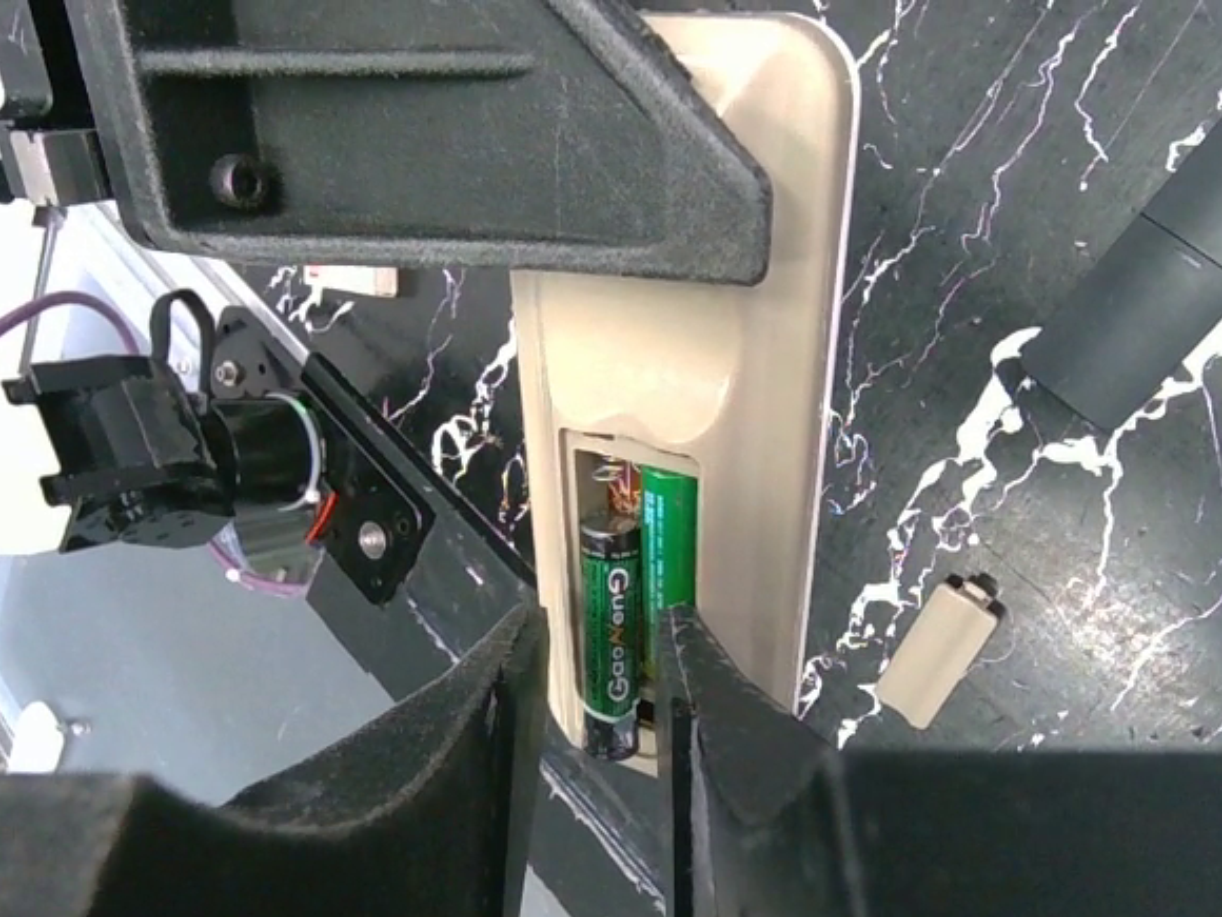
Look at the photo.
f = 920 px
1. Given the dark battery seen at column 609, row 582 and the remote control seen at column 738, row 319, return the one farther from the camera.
The dark battery lies farther out.
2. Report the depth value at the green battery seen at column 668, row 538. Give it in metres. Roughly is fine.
Approximately 0.14m.
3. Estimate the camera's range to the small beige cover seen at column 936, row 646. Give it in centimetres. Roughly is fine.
That's 33cm.
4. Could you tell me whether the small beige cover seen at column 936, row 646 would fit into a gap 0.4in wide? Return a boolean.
false
